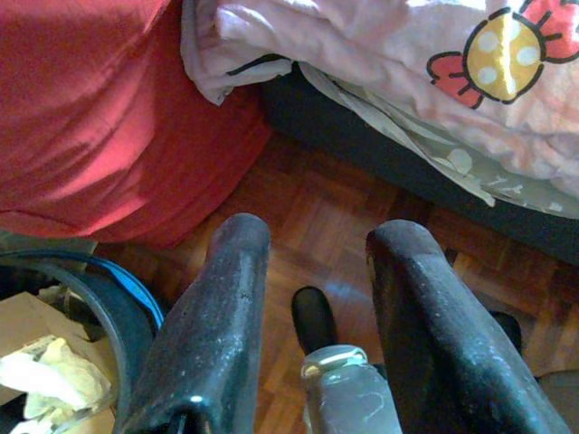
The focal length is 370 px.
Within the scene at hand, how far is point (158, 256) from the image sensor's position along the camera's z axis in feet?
2.460

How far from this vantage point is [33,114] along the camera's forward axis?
260 millimetres

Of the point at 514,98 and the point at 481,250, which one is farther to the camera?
the point at 481,250

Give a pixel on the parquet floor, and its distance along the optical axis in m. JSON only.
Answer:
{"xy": [317, 207], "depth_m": 0.722}

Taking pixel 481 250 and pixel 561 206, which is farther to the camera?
pixel 481 250

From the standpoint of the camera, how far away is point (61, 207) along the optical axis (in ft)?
1.197

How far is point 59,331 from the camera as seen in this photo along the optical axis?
1.713 feet

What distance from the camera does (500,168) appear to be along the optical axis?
1.375 feet

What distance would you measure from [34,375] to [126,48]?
18.41 inches

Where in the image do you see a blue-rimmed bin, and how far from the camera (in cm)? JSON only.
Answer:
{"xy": [109, 307], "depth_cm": 44.3}

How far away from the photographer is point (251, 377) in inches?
2.45

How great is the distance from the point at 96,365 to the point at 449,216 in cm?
63.9

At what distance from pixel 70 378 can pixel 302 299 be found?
0.375 metres

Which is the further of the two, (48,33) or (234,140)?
(234,140)

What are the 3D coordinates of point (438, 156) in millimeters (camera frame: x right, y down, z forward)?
(183, -74, 464)

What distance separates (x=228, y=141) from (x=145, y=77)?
220 millimetres

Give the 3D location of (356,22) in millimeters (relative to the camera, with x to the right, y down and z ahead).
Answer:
(57, -169, 322)

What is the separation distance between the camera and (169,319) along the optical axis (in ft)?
0.212

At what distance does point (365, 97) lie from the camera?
44.8 cm
